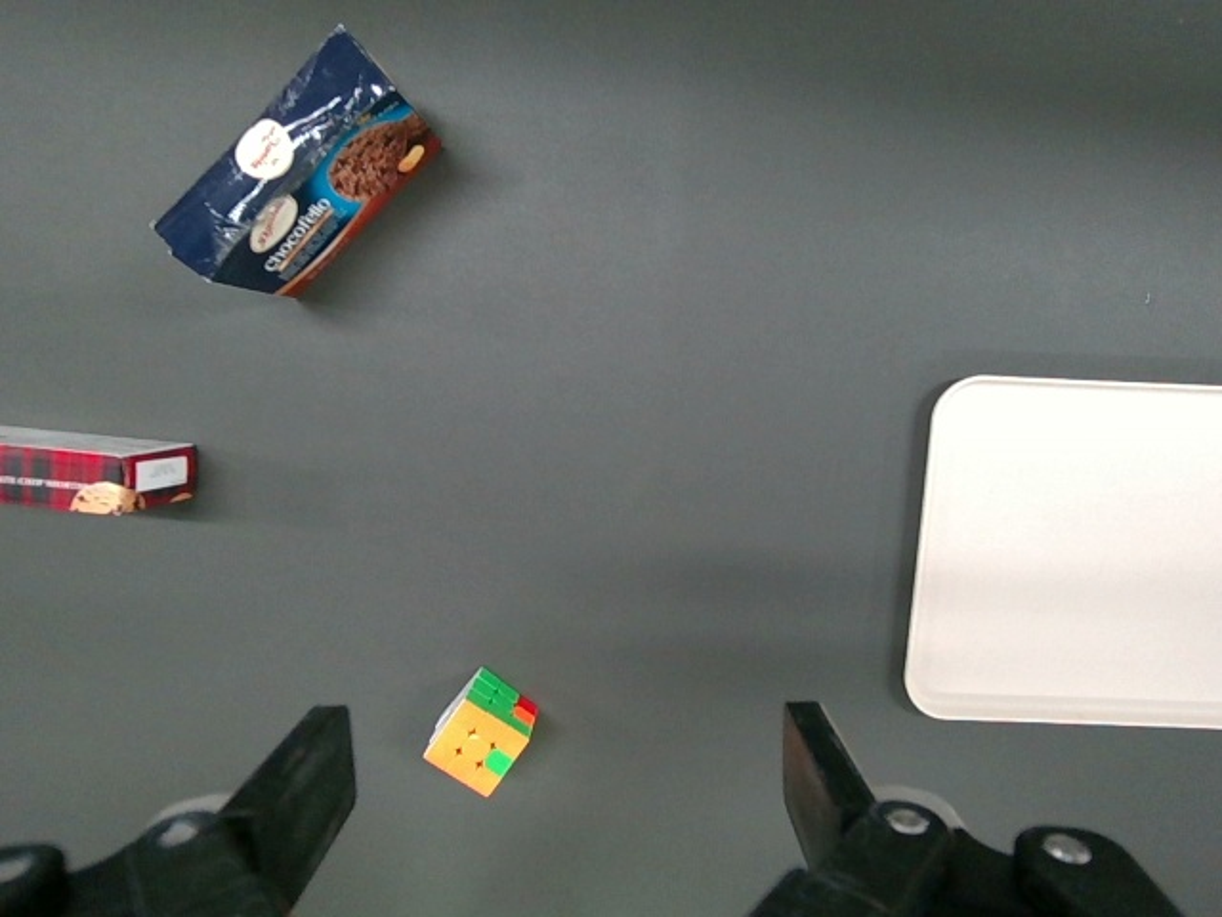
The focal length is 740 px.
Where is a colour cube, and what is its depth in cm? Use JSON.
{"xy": [482, 728], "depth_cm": 51.4}
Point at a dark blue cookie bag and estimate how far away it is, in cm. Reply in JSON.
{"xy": [294, 188], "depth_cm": 42.3}
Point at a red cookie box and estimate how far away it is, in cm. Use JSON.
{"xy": [94, 474], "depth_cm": 46.9}
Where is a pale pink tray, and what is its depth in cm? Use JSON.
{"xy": [1070, 554], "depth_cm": 55.7}
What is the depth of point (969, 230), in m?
0.525
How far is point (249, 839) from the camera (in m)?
0.111
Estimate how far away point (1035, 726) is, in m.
0.580
